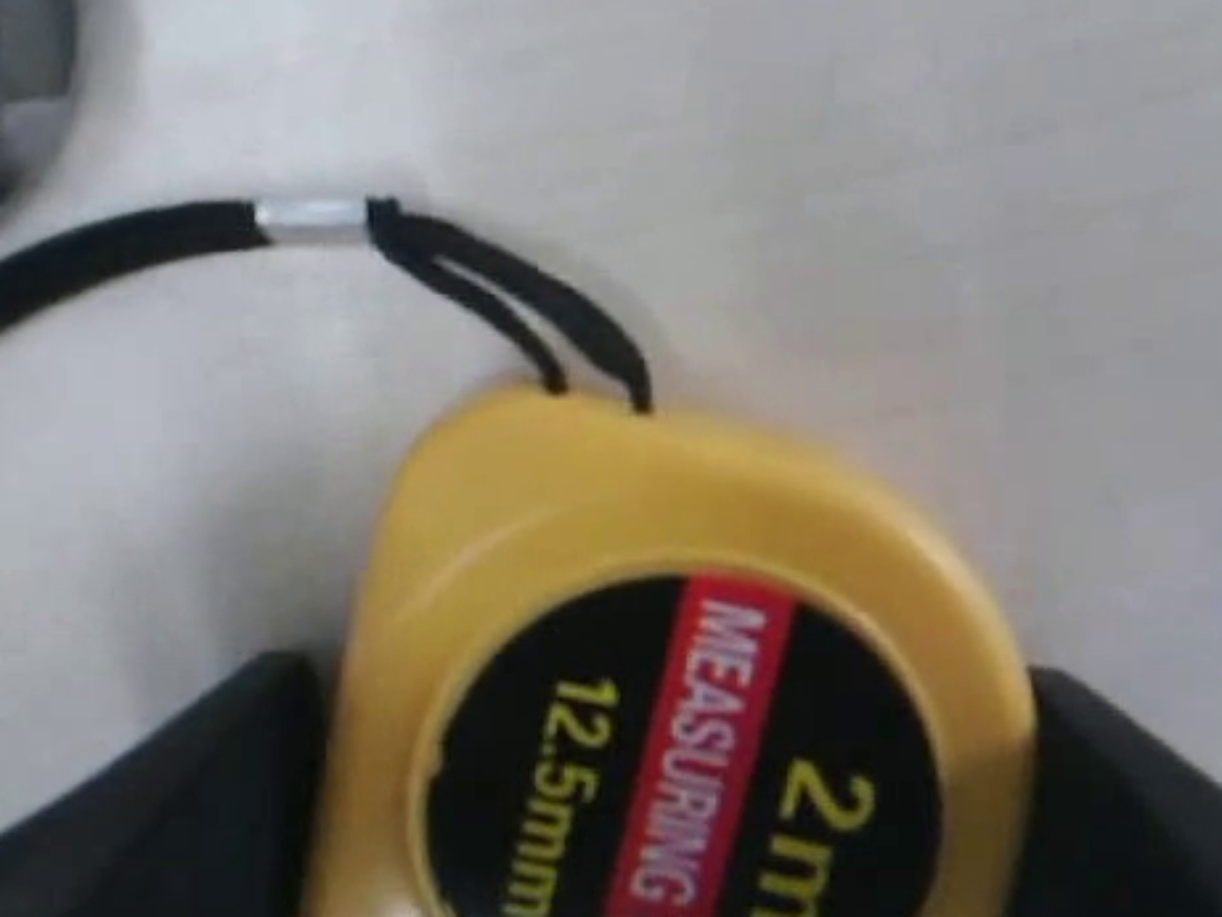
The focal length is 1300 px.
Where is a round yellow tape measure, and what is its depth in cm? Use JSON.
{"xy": [679, 796], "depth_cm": 10.2}
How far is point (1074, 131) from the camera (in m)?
0.114
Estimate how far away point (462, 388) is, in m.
0.116
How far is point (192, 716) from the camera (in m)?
0.101
